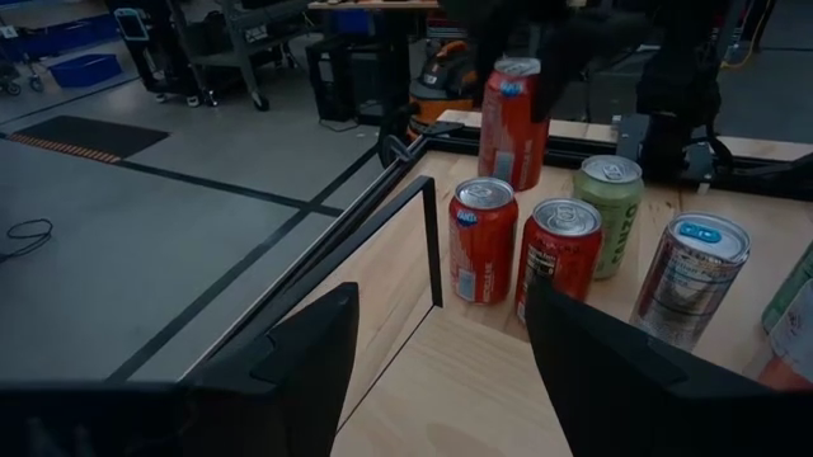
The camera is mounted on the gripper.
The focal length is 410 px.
> I need the distance from the fingertips to the thin dark frame rod at (432, 241). A rough figure will do.
around 23 centimetres
